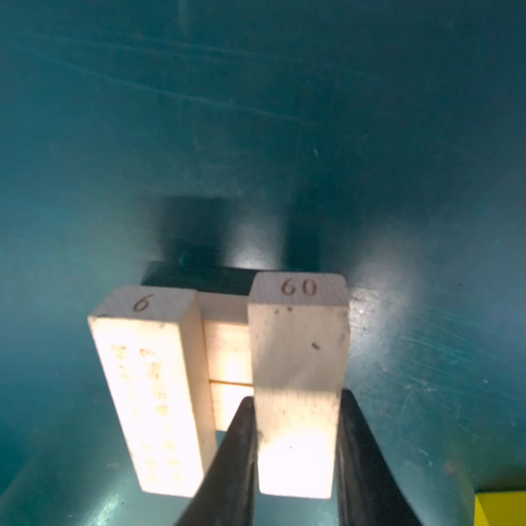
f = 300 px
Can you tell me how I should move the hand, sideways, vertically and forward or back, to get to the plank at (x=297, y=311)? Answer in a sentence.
Move 0.1 in to the right, 1.7 in up and 0.2 in back.
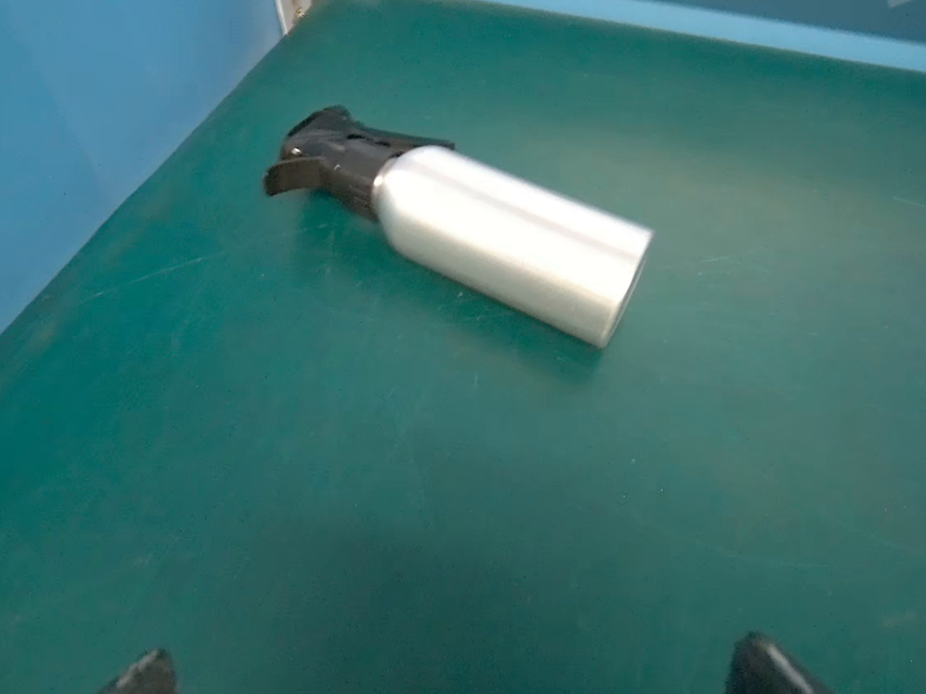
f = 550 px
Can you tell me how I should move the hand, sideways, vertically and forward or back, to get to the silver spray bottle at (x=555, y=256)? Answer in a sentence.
Move 1.6 in to the right, 1.0 in up and 5.1 in forward.
